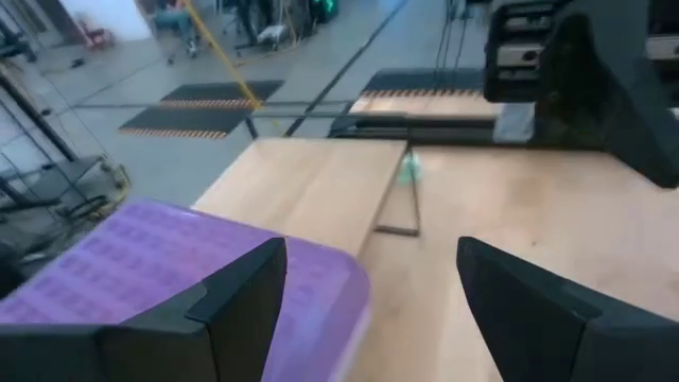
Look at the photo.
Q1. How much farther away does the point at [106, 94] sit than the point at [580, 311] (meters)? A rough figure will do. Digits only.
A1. 3.8

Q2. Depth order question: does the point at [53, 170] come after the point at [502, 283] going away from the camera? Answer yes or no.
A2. Yes

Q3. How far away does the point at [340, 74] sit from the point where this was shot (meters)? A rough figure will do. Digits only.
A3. 2.9

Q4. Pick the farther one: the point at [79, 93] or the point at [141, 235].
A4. point at [79, 93]

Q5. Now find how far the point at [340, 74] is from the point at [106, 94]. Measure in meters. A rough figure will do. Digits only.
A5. 2.8

